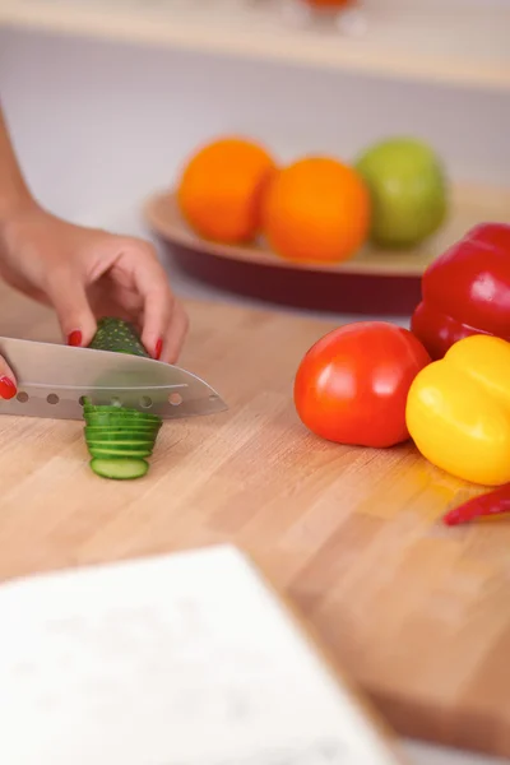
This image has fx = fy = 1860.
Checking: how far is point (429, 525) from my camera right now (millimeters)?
971 mm

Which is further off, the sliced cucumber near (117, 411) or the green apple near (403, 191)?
the green apple

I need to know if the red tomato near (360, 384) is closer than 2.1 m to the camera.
yes

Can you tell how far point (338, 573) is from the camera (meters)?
0.927 m

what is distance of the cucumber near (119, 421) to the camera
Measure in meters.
1.014 m

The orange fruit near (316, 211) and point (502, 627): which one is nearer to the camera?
point (502, 627)

